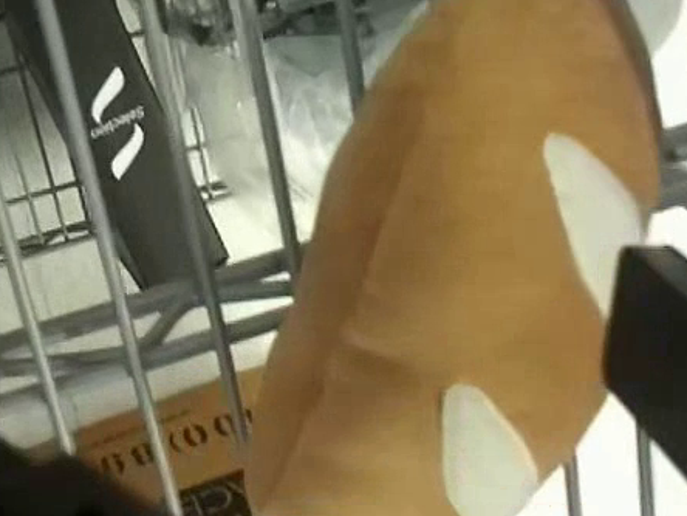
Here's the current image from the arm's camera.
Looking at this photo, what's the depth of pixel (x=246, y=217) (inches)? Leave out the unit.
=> 32.1
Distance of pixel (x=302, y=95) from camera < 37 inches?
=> yes
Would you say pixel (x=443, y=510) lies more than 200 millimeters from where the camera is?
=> yes
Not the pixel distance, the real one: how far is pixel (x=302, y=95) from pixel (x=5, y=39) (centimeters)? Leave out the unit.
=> 23.0
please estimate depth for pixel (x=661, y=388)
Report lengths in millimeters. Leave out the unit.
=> 163
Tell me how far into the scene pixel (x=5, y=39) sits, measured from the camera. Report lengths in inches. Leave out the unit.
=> 31.1
